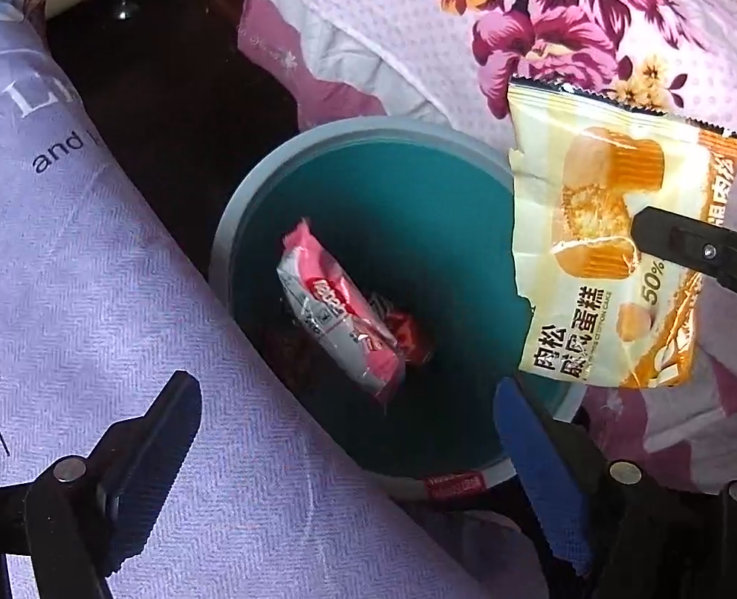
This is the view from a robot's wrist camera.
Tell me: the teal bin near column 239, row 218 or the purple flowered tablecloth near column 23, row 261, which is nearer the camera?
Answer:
the purple flowered tablecloth
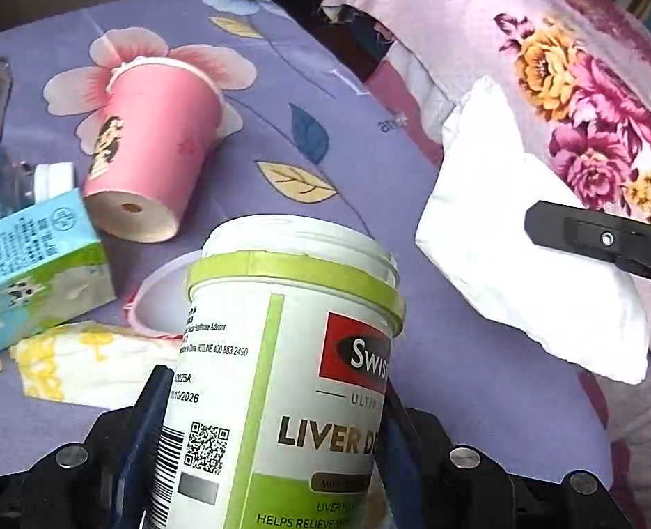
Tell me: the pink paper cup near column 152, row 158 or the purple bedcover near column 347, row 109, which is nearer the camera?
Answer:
the pink paper cup
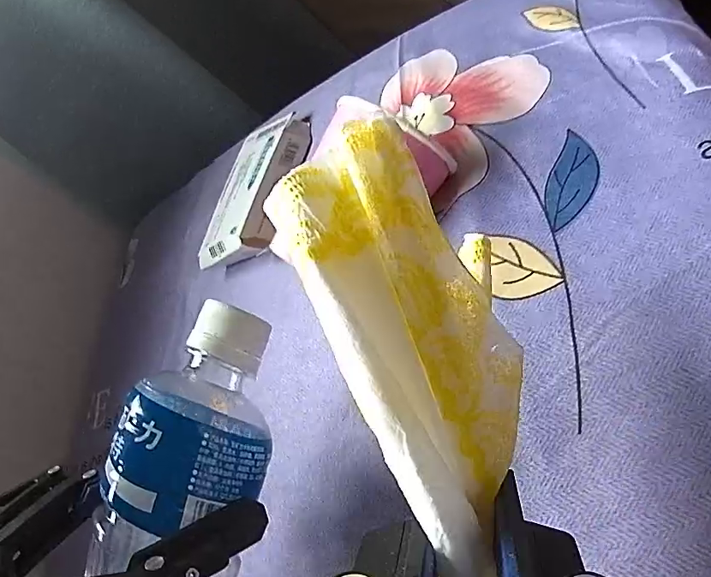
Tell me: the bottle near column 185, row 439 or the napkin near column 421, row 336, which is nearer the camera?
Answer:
the napkin
